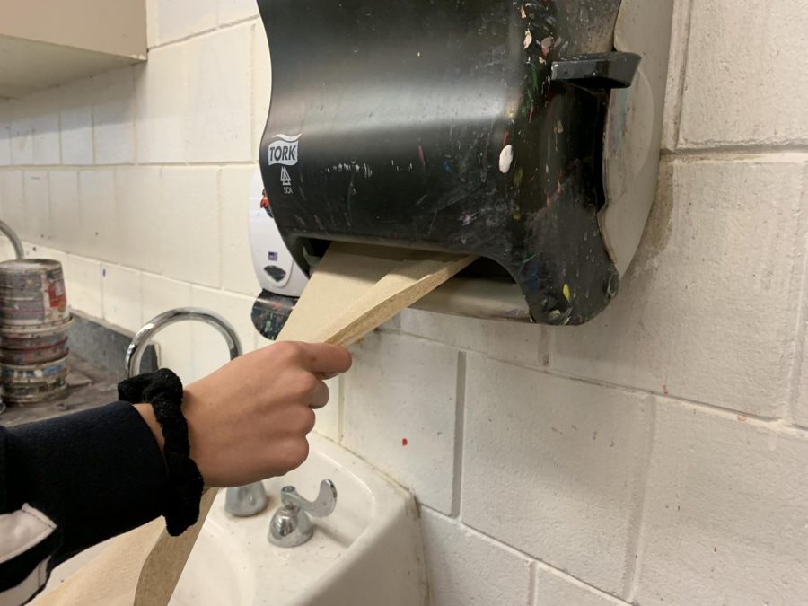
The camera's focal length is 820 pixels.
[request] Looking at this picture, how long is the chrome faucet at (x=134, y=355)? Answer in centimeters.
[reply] Based on the photo, the length of the chrome faucet at (x=134, y=355) is estimated at 26.4cm.
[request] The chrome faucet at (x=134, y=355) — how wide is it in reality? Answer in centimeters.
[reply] The physical width of the chrome faucet at (x=134, y=355) comes out to 14.1cm.
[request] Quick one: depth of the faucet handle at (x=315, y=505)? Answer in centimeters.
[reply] The estimated depth of the faucet handle at (x=315, y=505) from the camera is 91.2cm.
